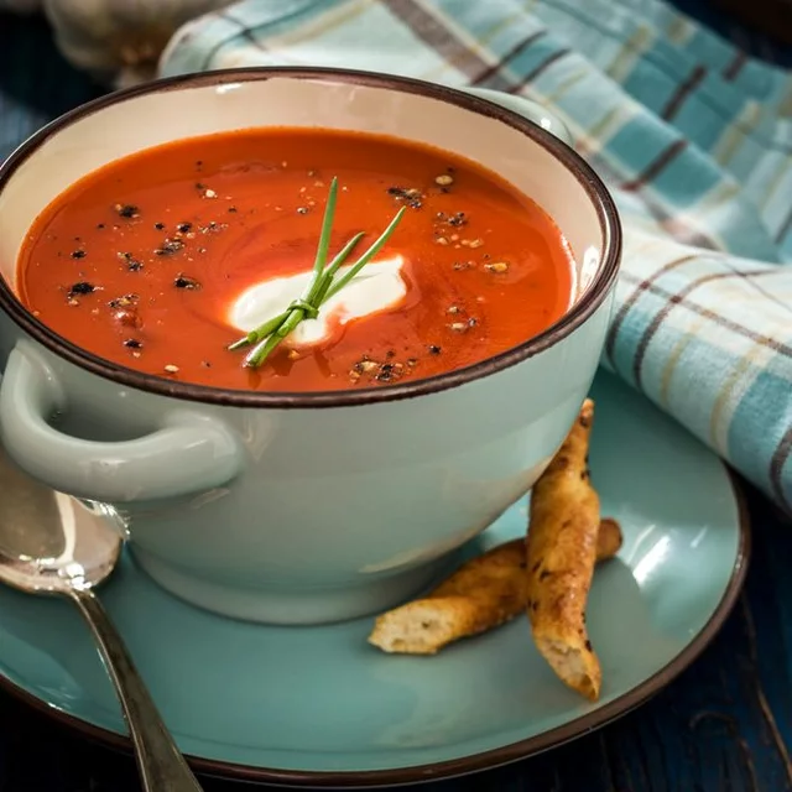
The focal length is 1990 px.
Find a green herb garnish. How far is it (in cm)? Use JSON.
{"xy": [313, 288], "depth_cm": 40.5}
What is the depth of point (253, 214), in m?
0.445
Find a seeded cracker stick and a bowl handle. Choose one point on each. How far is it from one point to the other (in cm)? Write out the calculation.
Seeded cracker stick: at (564, 559), depth ≈ 40.5 cm
Bowl handle: at (525, 110), depth ≈ 44.7 cm
Difference in the image plane ≈ 9.8 cm
Depth difference = 44.7 - 40.5 = 4.2 cm
Total distance = sqrt(difference in the image plane^2 + depth difference^2) = sqrt(9.8^2 + 4.2^2) = 10.7 cm
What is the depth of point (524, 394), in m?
0.373
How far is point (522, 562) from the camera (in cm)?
41.9
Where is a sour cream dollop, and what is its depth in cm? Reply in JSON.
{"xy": [333, 312], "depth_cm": 40.9}
